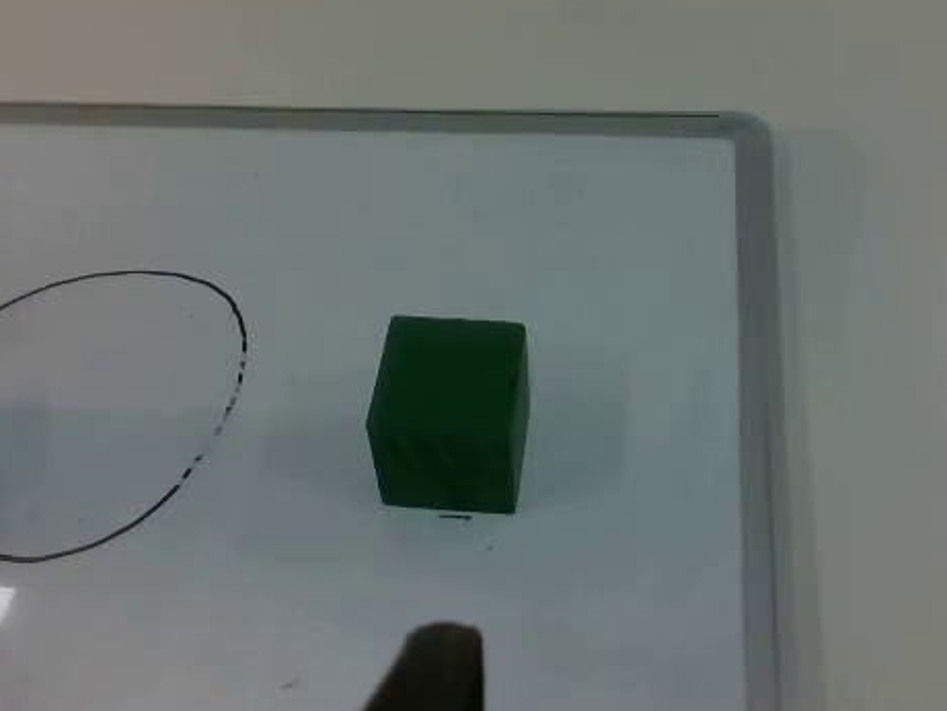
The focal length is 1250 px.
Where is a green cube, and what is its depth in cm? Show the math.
Pixel: (448, 409)
Endpoints: (440, 507), (455, 319)
Size in the image = sqrt((455 - 440)^2 + (507 - 319)^2) = 189 px
True size ≈ 6.7 cm
Distance from the camera = focal length * true size / size in the image = 1250 * 6.7 / 189 = 44.3 cm
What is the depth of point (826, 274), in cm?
51.8
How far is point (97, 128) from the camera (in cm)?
60.2
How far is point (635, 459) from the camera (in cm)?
45.8
